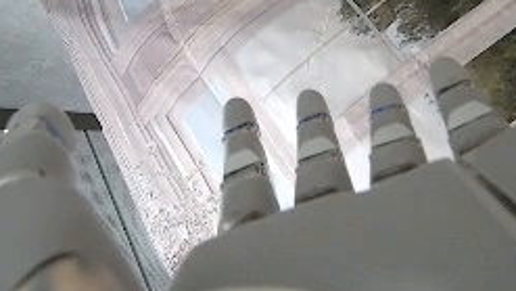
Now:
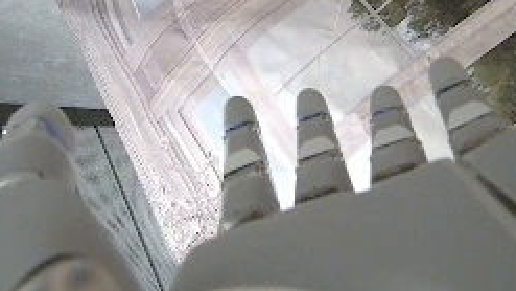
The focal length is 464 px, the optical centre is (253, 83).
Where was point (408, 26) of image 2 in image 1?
[397, 29]
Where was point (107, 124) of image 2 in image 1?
[95, 129]
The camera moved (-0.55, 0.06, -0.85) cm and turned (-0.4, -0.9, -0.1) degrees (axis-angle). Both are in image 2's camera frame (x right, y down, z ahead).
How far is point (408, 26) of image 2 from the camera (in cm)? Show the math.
In image 1: (397, 29)
Lens distortion: small
Corrected for the turn = (397, 29) rotated by (0.4, 0.9, 0.1) degrees = (405, 26)
Disparity in x = 405 - 408 = -3 px, too small to triangulate
Depth by eye ~ 54.2 cm
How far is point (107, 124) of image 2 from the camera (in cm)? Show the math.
In image 1: (95, 129)
Lens distortion: small
Corrected for the turn = (95, 129) rotated by (0.4, 0.9, 0.1) degrees = (103, 125)
Disparity in x = 103 - 107 = -4 px, too small to triangulate
Depth by eye ~ 187.1 cm
